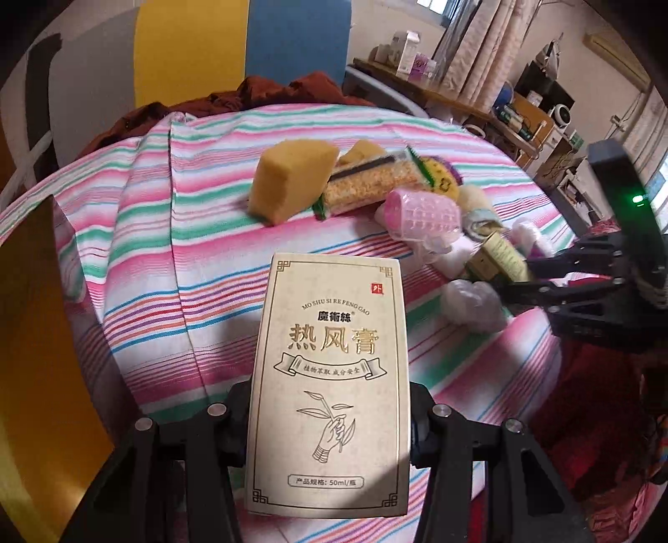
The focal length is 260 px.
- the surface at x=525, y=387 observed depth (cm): 18
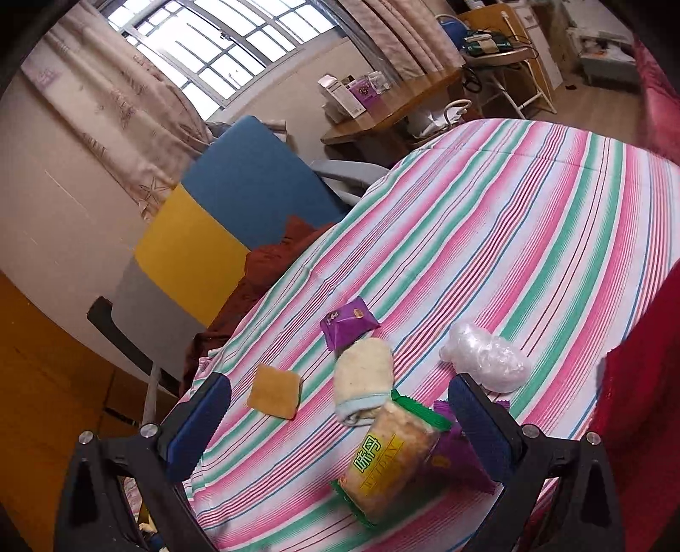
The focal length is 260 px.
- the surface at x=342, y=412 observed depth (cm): 21
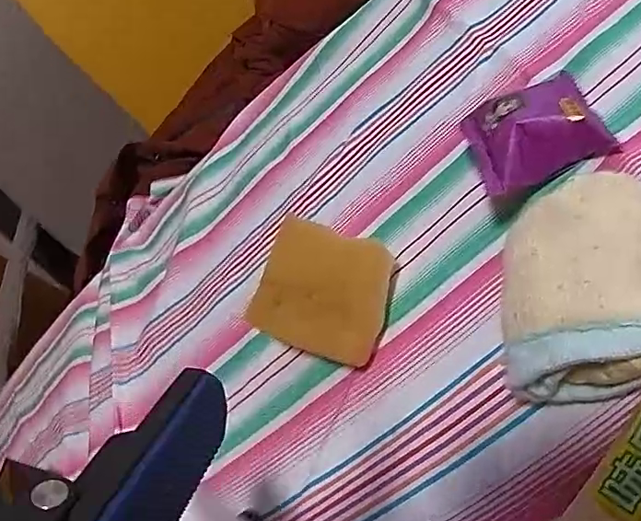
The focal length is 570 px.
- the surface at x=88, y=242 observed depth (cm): 78
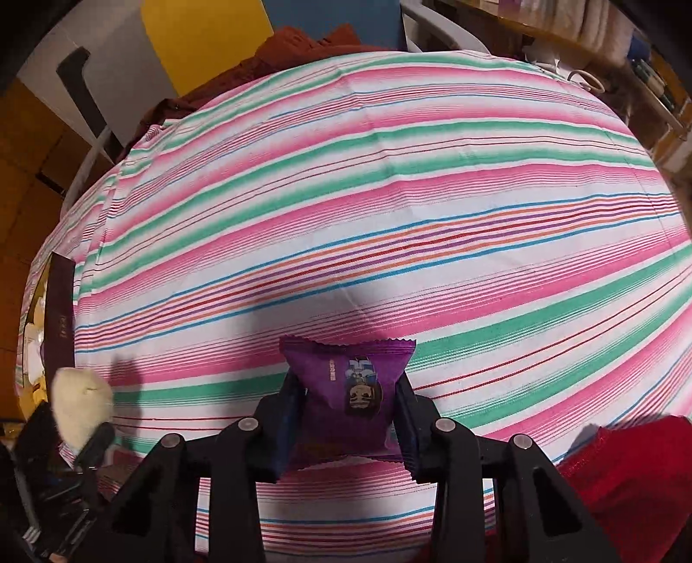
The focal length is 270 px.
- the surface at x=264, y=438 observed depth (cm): 7
